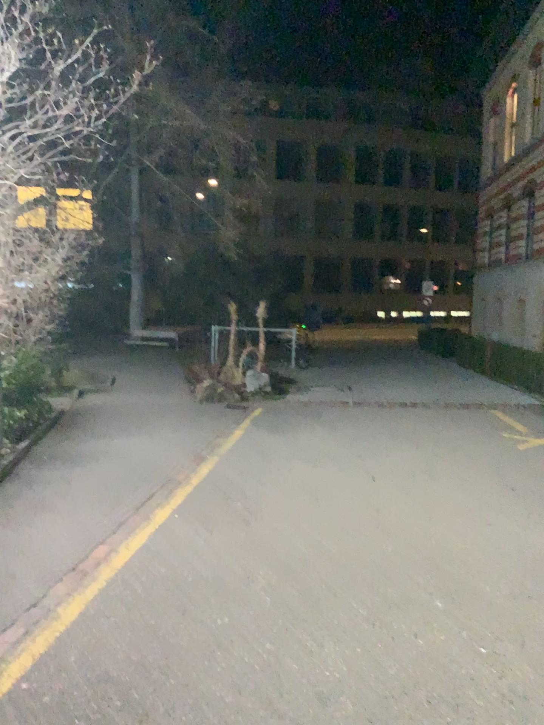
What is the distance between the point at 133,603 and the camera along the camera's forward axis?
3363 millimetres

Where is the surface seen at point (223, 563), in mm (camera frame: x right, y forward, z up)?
(-304, 3896, -1350)

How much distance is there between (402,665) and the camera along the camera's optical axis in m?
2.74

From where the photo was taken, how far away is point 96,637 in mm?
3010

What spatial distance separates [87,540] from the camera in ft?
14.0

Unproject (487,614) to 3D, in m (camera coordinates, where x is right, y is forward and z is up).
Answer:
(1.15, 3.19, -1.38)

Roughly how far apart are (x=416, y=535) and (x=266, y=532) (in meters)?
1.09

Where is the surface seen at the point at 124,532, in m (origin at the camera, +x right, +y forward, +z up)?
(-1.07, 4.43, -1.31)

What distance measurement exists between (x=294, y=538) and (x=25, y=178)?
10.9ft

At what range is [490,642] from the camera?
9.57ft

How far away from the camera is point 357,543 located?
420cm

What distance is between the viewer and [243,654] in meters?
2.84

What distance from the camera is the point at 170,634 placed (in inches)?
119

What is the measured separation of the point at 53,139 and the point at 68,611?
3169 mm

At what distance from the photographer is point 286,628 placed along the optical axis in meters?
3.07
